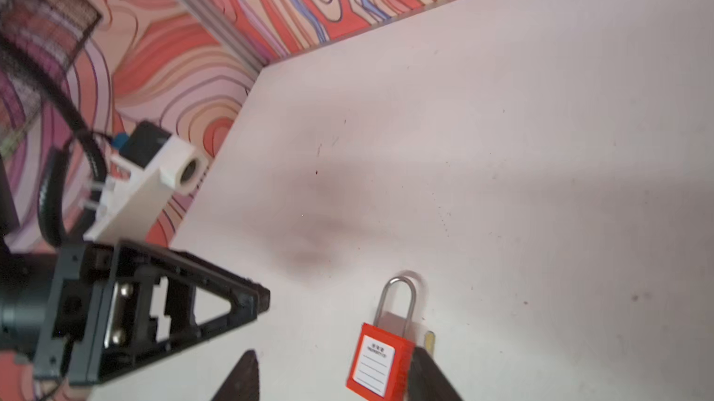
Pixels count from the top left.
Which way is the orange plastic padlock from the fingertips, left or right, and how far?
right 0.041 m
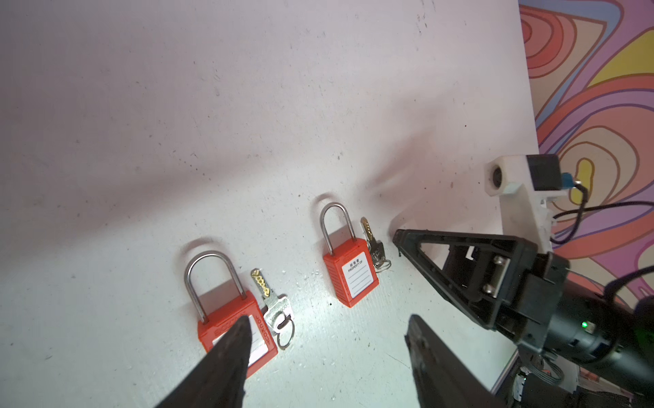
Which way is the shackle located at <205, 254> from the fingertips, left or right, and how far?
left 0.081 m
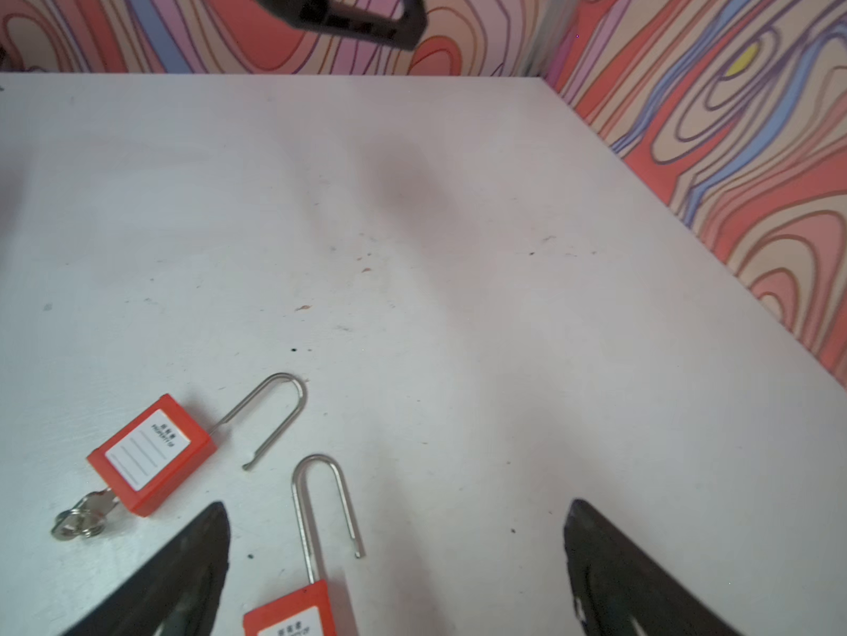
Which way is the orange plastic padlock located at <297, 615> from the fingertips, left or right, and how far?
left 0.042 m
